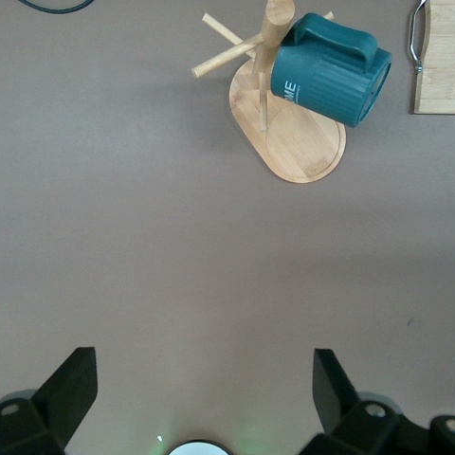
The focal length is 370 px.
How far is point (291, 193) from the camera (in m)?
0.62
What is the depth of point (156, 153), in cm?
60.9
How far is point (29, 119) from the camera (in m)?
0.60
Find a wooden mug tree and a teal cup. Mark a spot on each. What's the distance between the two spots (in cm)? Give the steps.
Wooden mug tree: at (297, 141), depth ≈ 59.2 cm
Teal cup: at (331, 68), depth ≈ 33.9 cm
Gap across the image ≈ 1.7 cm
Depth gap = 59.2 − 33.9 = 25.3 cm
Total distance = √(gap across the image² + depth gap²) = √(1.7² + 25.3²) = 25.4 cm
